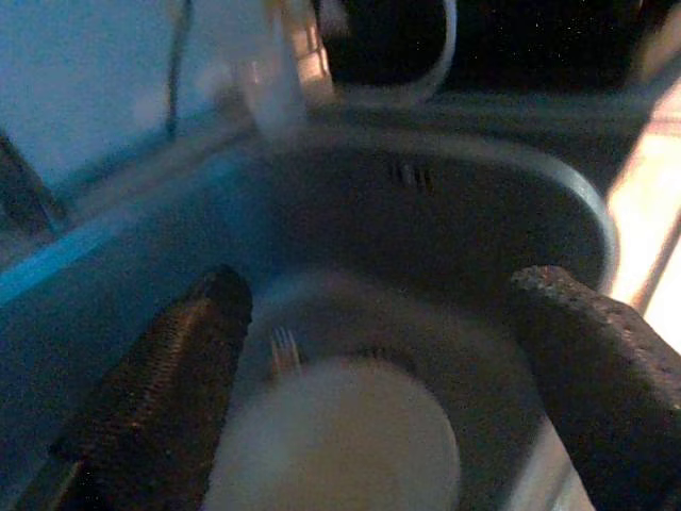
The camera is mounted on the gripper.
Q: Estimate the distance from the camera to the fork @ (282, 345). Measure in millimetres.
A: Around 444 mm.
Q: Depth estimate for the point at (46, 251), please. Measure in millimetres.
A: I'd say 346 mm.
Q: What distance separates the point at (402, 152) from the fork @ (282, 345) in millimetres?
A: They're about 227 mm apart.
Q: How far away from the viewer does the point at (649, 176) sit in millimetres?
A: Maybe 227 mm.
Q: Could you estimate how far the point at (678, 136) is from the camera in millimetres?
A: Its depth is about 245 mm.
